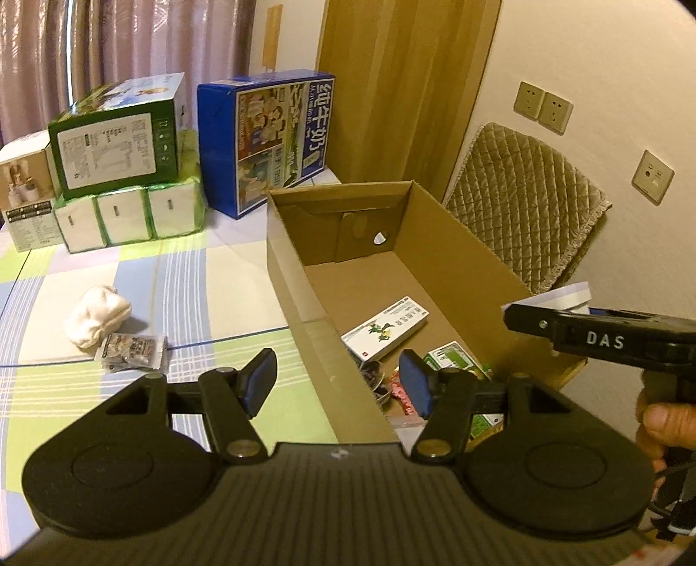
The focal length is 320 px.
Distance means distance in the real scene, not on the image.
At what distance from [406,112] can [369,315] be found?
1.940 feet

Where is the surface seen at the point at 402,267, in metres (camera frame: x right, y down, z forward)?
(0.097, -0.014, 0.499)

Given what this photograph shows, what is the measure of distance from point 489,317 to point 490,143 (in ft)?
1.95

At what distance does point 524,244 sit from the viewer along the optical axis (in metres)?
0.70

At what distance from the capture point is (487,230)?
795 mm

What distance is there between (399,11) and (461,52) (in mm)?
229

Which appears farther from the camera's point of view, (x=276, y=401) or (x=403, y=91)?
(x=403, y=91)

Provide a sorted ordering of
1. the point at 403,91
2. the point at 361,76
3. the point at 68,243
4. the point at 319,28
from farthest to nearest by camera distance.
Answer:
the point at 403,91 > the point at 361,76 > the point at 319,28 > the point at 68,243

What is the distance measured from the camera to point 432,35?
24.12 inches

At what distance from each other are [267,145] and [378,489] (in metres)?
0.54

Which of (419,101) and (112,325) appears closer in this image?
(112,325)

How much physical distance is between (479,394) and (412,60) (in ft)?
2.62

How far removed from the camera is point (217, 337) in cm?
35.9

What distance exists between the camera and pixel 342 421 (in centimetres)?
26.0

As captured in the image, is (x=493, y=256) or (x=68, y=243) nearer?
(x=493, y=256)

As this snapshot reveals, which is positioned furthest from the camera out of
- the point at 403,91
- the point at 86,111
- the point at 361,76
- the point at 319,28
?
the point at 403,91

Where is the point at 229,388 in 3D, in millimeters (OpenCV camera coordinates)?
(-33, 33, 88)

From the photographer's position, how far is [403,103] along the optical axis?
72.6 centimetres

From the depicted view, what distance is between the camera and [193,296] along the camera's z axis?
39.6cm

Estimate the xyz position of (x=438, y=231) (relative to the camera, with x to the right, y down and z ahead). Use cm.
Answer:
(13.0, -6.0, 41.7)

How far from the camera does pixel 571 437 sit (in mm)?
53

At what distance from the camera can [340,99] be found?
0.66m

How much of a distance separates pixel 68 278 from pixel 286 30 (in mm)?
805
